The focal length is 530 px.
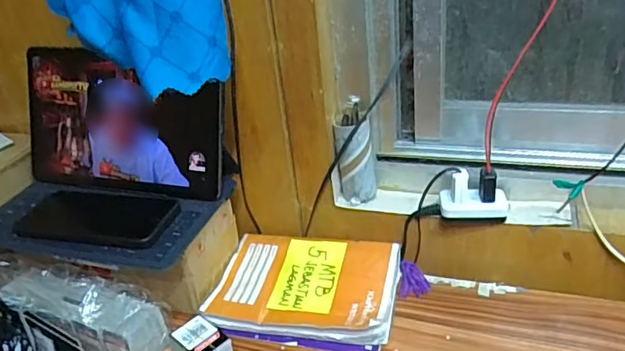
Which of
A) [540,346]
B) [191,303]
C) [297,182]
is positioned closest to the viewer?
[540,346]

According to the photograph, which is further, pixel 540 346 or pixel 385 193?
pixel 385 193

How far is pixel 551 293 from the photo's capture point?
0.582 metres

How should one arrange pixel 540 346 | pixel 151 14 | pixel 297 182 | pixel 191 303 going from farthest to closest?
pixel 297 182 → pixel 191 303 → pixel 540 346 → pixel 151 14

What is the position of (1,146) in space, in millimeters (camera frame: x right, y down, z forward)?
(-416, -39, 715)

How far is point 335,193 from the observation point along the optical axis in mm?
646

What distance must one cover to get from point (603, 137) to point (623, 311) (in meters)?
0.209

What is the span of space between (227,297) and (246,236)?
0.102m

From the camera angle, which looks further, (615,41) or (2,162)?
(2,162)

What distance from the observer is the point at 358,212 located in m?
0.644

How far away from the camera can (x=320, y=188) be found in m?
0.643

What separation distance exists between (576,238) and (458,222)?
4.81 inches

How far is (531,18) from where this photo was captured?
56.3 cm

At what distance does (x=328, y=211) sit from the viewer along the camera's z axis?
0.658 metres

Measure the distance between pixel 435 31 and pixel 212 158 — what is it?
287mm

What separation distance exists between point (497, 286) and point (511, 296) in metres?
0.018

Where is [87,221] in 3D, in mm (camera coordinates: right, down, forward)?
(-286, 59, 678)

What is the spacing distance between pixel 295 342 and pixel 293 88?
274 mm

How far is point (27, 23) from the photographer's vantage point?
65.7cm

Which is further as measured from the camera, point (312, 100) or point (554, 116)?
point (554, 116)

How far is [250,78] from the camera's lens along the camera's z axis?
0.604 metres

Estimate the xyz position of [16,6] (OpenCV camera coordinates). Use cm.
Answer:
(-35.9, -20.5, 64.7)

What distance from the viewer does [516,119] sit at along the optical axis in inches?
27.18
